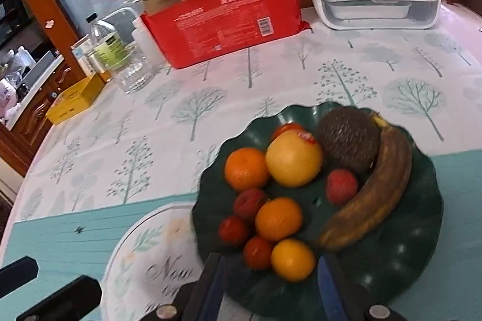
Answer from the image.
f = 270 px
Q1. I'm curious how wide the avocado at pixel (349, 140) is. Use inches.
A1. about 2.5 in

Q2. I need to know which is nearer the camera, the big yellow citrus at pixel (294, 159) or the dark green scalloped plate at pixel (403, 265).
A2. the dark green scalloped plate

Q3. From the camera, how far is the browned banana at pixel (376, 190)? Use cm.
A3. about 21.8 cm

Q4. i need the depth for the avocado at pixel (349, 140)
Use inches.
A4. about 9.2 in

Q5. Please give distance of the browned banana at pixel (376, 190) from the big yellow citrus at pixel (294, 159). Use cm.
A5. about 7.8 cm

